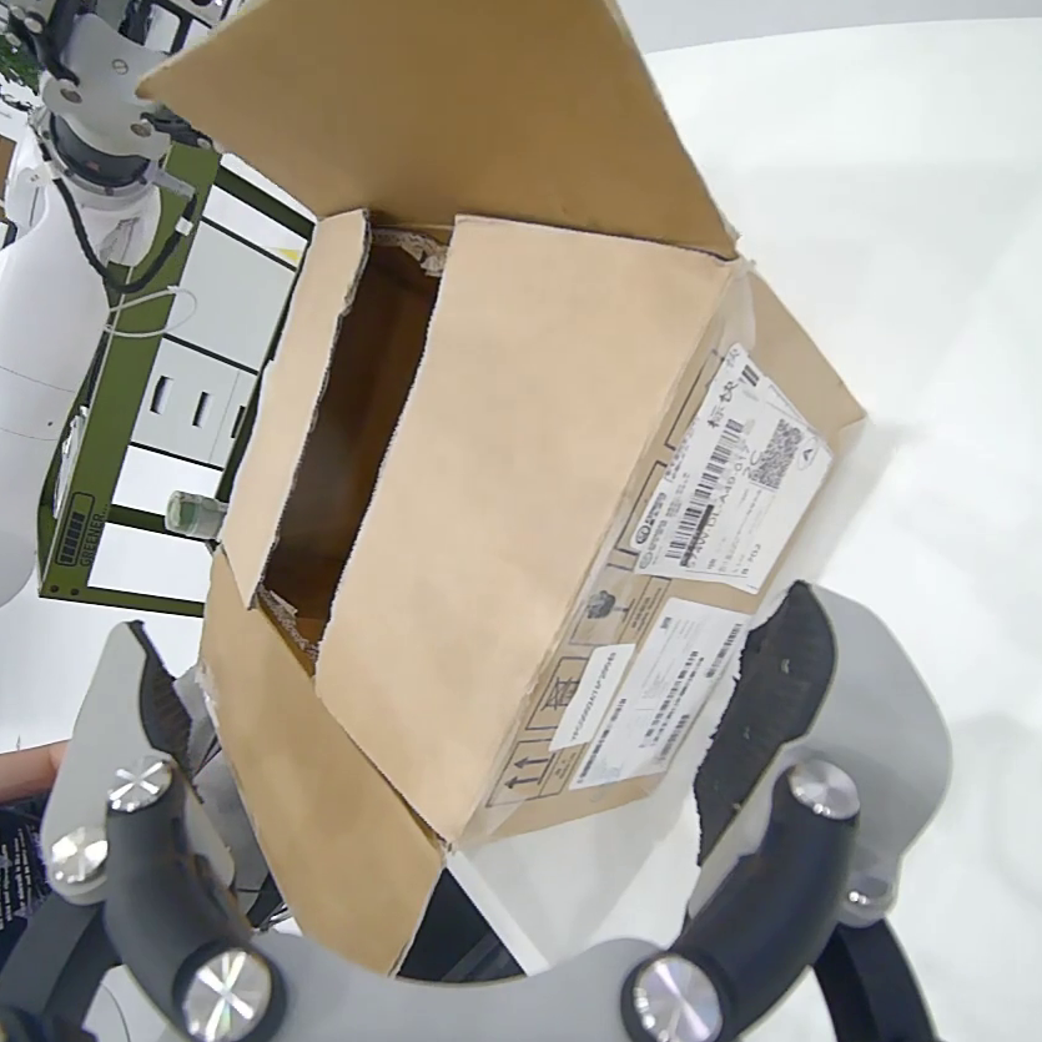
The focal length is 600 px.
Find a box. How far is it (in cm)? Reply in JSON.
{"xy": [543, 447], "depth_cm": 21.9}
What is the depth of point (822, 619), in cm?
8.8
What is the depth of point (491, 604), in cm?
23.2
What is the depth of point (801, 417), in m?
0.242
